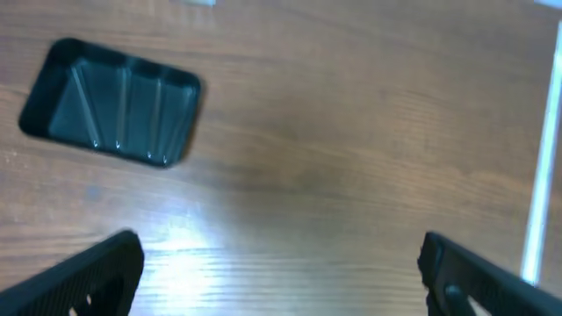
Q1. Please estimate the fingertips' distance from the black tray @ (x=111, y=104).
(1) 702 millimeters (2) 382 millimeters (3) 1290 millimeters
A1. (2)

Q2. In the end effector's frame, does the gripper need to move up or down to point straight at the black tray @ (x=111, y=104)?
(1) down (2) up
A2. (1)

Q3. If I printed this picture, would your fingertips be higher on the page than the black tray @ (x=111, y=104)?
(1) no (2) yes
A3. (1)

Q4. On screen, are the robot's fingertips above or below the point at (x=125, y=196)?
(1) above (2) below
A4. (2)

